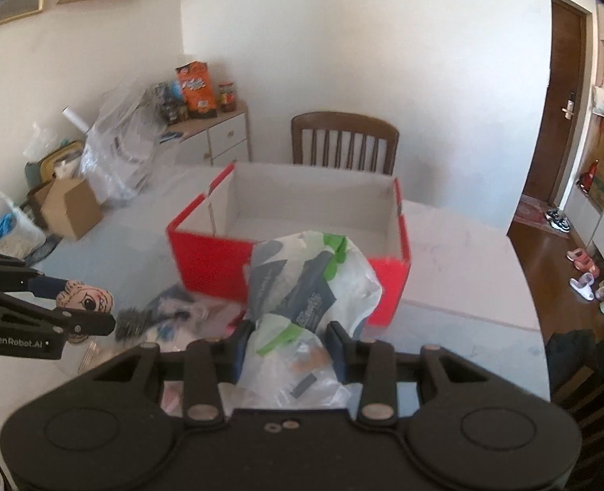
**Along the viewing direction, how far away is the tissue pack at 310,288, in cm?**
12.5 cm.

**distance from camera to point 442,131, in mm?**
1020 mm.

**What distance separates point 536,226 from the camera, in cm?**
190.9 cm.

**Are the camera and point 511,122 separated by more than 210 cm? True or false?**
False.

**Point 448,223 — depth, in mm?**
529 mm.

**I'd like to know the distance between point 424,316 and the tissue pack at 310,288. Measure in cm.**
28.7 cm.

